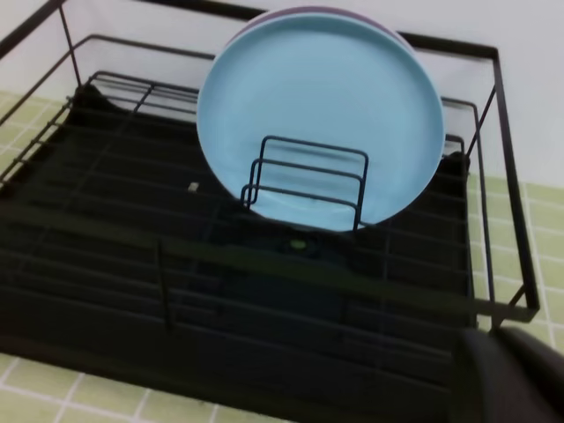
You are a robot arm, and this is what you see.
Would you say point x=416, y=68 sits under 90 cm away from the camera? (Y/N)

Y

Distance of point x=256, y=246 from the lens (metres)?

0.464 m

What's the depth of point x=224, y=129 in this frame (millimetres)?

450 mm

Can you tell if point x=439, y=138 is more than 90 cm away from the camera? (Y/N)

N

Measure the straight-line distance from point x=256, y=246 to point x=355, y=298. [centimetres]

9.7 cm

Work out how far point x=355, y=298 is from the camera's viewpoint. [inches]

16.9 in

